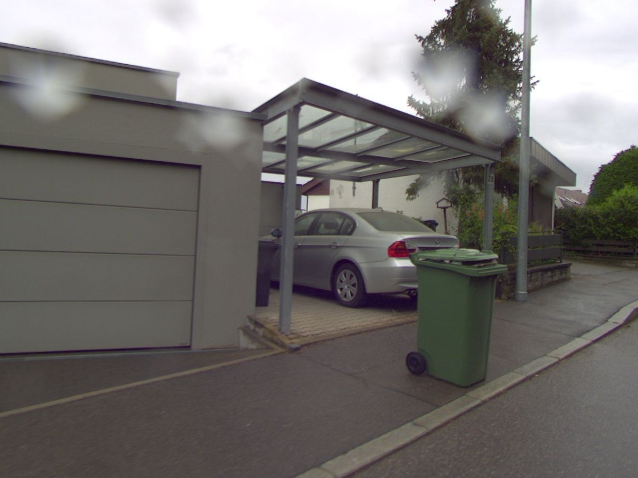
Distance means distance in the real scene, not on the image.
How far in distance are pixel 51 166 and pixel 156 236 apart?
1.37m

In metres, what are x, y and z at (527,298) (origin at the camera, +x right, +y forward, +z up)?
(3.34, 8.56, -0.91)

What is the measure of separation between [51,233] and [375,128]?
14.3 feet

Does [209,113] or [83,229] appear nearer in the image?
[83,229]

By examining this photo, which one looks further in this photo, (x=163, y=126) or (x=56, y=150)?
(x=163, y=126)

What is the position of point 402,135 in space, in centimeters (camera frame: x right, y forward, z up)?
(127, 786, 153)

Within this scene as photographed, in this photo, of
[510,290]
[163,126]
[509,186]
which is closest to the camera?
[163,126]

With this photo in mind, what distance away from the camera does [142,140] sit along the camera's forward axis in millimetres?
5743

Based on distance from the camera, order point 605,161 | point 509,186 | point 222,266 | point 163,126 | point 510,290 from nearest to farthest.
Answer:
1. point 163,126
2. point 222,266
3. point 510,290
4. point 509,186
5. point 605,161

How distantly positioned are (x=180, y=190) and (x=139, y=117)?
95cm

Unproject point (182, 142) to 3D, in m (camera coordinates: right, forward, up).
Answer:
(-1.63, 5.94, 1.10)

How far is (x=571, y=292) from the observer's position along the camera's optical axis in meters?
9.44

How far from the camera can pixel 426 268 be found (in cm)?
461

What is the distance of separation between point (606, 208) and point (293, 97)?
1630cm

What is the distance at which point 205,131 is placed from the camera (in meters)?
6.09

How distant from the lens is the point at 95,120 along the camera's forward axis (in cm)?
550

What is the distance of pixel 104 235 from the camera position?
5.64 m

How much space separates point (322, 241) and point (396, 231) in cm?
132

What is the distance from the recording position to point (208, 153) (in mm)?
6110

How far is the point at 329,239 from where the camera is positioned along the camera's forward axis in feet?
25.3

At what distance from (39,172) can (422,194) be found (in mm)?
10832

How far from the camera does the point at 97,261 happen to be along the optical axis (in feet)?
18.5

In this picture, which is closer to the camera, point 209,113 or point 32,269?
point 32,269
